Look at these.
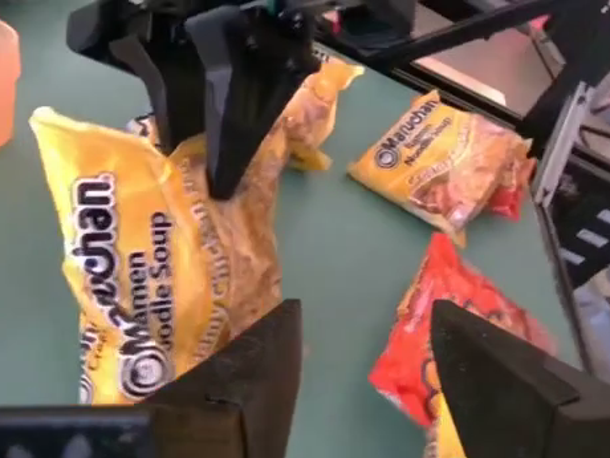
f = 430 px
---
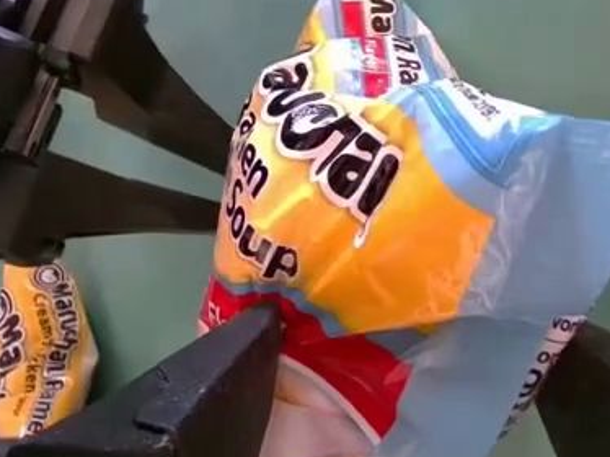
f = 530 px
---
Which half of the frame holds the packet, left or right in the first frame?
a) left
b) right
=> a) left
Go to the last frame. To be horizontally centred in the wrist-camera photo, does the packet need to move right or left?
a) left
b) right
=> a) left
